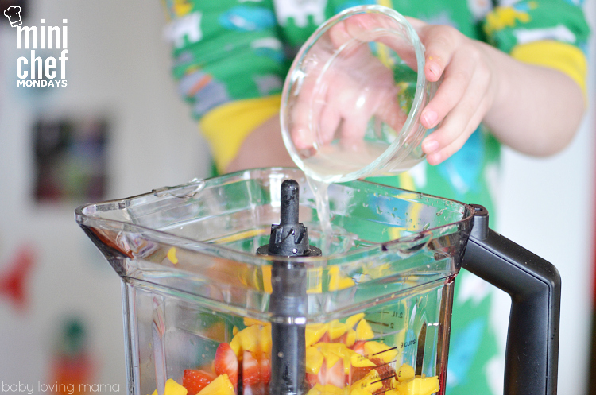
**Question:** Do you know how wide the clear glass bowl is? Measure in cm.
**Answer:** 10.8 centimetres

